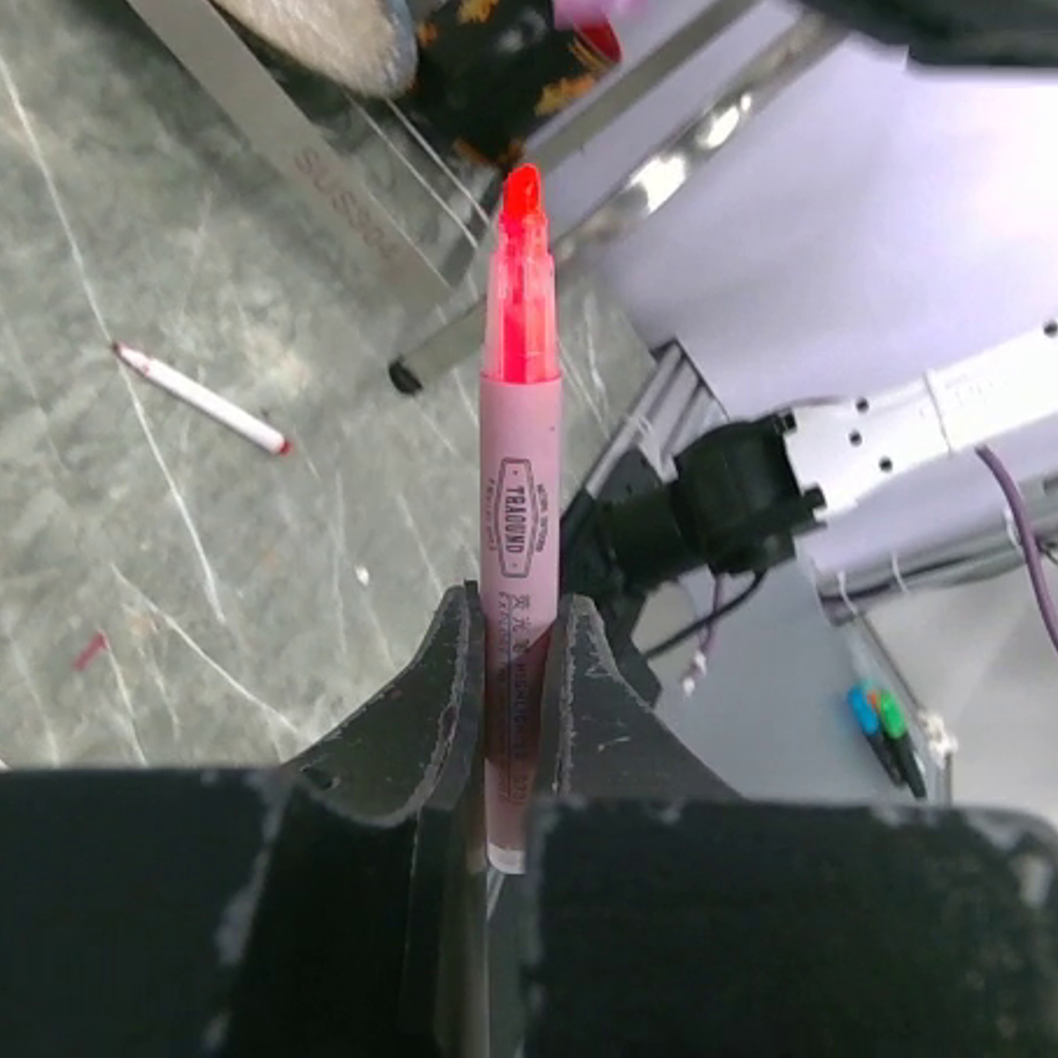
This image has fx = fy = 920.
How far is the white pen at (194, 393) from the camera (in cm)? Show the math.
Actual size ≈ 8.5 cm
Edges: (113, 345), (287, 449)
Apparent size = √((287 − 113)² + (449 − 345)²) = 203 px
Distance = focal length × actual size ÷ apparent size = 920 × 8.5 ÷ 203 = 38.5 cm
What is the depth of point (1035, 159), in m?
0.682
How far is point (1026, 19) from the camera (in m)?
0.124
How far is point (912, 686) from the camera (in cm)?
102.5
